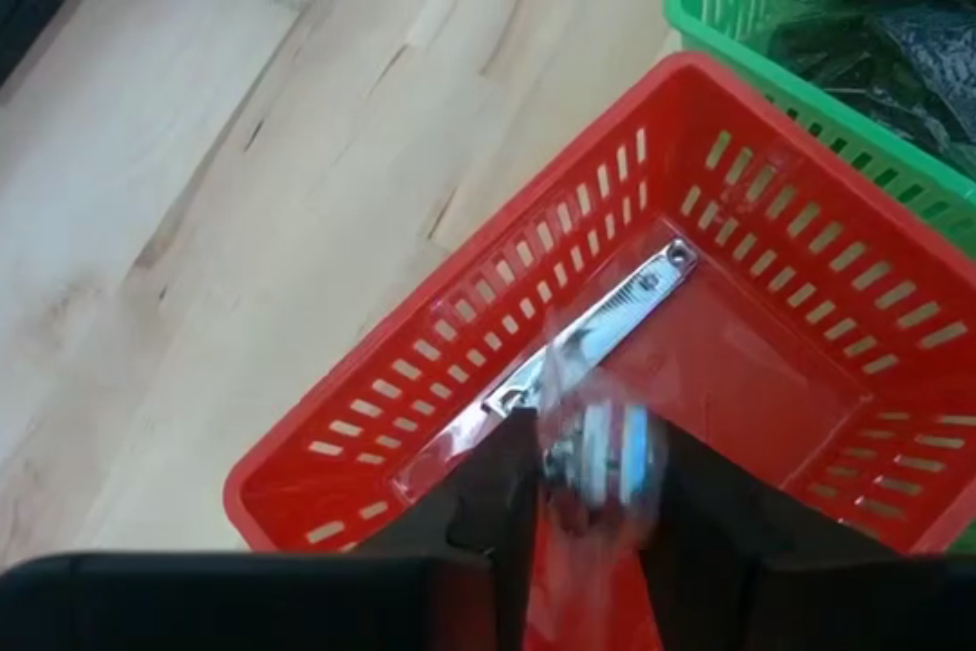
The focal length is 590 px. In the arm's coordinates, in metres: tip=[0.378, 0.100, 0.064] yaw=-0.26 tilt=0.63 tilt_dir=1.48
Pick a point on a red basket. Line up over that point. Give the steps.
Red basket: pixel (405, 416)
Where the gripper would land: (588, 433)
Offset right in the picture: about -0.052 m
Offset up in the picture: about 0.010 m
Picture right, in the arm's axes = (cos(yaw), sin(yaw)) = (cos(-0.26), sin(-0.26)) = (0.966, -0.257)
Picture up, in the arm's axes = (-sin(yaw), cos(yaw)) = (0.257, 0.966)
Move = offset right * picture right + offset up * picture up = -0.052 * (0.966, -0.257) + 0.010 * (0.257, 0.966) = (-0.048, 0.023) m
Goal = tip + move = (0.378, 0.100) + (-0.048, 0.023) = (0.330, 0.123) m
Length of the move = sqrt((-0.048)^2 + 0.023^2) = 0.053 m
Already lined up (within 0.02 m)? 0.053 >= 0.02, so no
